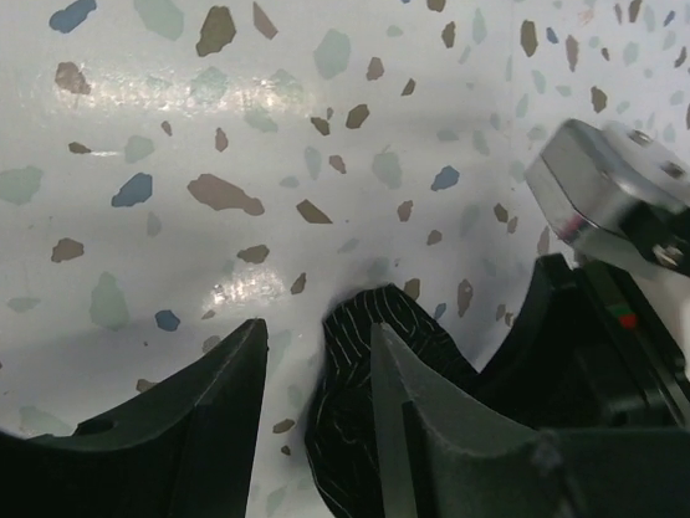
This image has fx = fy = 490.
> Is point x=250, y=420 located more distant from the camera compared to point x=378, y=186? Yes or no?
no
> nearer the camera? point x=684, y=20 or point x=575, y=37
point x=575, y=37
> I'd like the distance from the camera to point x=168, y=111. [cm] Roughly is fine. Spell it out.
seventeen centimetres
